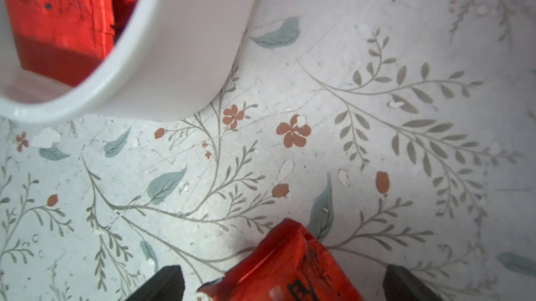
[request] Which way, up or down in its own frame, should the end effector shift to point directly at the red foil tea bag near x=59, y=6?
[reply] Move the gripper up.
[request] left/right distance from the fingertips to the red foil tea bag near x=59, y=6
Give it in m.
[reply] My estimate is 0.120 m left.
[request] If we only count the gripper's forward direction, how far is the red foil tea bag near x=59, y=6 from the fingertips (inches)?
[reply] About 2.9 in along the axis.
